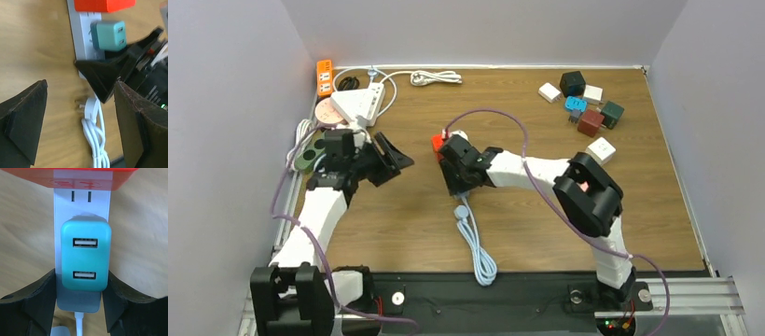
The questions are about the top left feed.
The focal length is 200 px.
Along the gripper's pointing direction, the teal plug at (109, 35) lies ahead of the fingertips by 12 cm.
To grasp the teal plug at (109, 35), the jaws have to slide right.
